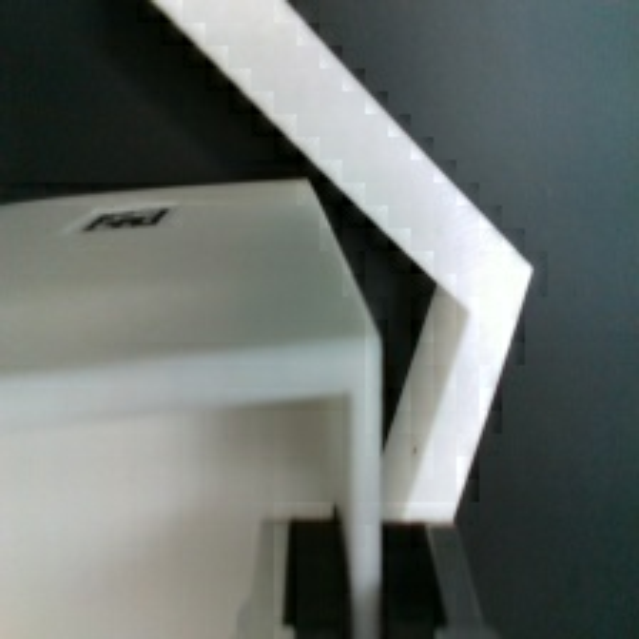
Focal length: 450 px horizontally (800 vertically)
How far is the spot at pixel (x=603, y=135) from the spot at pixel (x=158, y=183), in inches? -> 7.7 inches
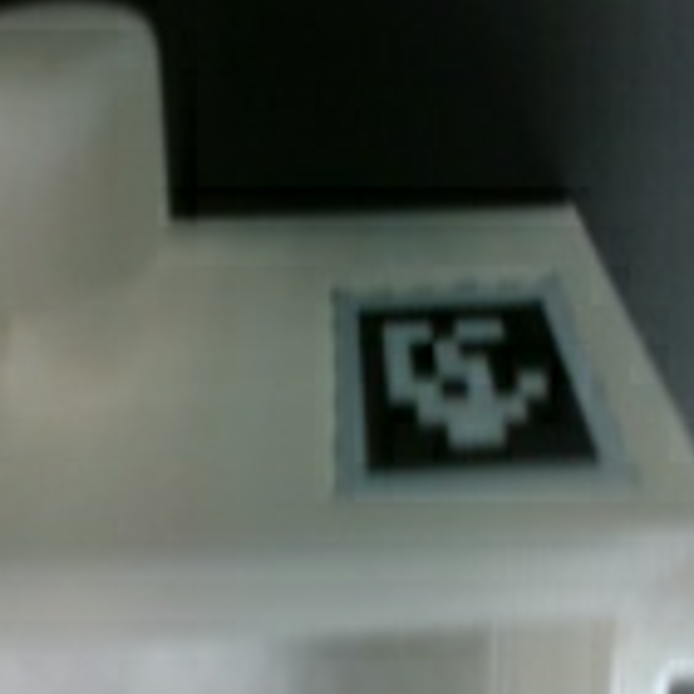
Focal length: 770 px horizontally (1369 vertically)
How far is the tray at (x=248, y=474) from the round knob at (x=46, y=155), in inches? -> 0.8 inches
